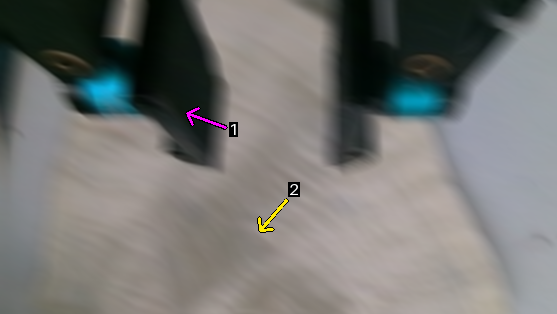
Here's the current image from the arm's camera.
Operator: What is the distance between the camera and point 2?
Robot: 21.7 cm.
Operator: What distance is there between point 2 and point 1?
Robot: 13.7 cm.
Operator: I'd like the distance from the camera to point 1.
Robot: 8.8 cm.
